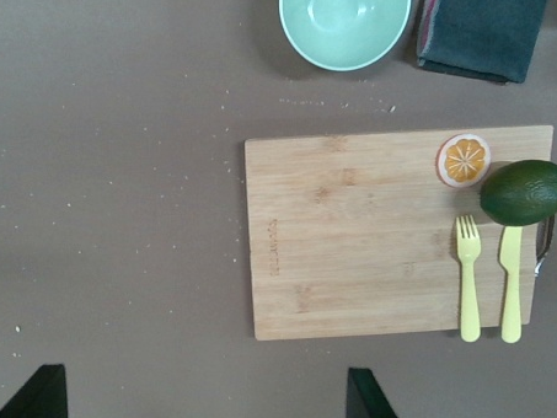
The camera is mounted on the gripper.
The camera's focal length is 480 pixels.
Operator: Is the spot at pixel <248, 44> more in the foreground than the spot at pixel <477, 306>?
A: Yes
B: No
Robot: A
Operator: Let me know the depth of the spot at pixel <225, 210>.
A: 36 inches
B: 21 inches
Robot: B
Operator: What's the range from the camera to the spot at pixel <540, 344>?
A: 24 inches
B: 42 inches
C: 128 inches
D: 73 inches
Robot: A
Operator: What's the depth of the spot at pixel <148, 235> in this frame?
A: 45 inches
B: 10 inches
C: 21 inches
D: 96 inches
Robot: C
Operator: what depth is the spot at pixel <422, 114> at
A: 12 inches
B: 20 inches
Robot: B
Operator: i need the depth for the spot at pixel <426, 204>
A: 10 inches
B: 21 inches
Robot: B
